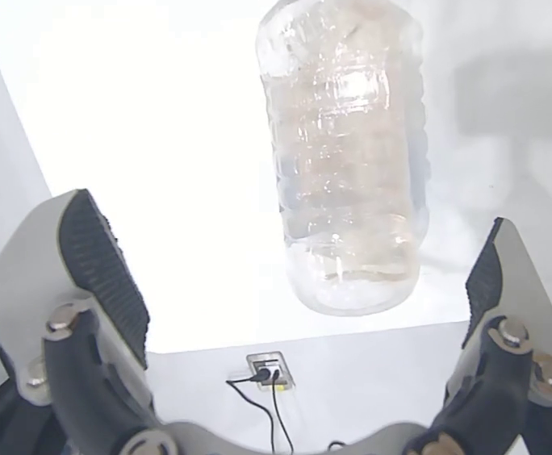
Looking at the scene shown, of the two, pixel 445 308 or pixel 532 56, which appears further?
pixel 445 308

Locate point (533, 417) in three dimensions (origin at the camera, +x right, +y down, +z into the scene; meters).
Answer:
(0.051, 0.038, 0.074)

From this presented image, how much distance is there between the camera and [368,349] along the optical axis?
941 millimetres

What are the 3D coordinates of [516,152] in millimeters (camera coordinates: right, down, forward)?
(119, -37, 182)

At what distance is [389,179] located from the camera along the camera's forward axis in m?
0.168

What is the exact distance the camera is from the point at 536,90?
170 mm

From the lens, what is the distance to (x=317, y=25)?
146 mm

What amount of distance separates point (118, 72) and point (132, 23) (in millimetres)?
34

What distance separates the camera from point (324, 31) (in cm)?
14.5

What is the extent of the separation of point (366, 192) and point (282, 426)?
1121 millimetres

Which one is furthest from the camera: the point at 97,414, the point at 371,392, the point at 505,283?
the point at 371,392

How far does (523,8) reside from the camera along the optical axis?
161 millimetres

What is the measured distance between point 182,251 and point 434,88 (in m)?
0.198

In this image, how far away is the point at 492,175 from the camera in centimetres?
19.0

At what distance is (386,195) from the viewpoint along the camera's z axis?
0.169 m

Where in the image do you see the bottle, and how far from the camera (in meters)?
(345, 128), 0.155 meters

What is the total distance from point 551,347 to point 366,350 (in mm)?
919

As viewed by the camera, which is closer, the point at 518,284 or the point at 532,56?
the point at 518,284
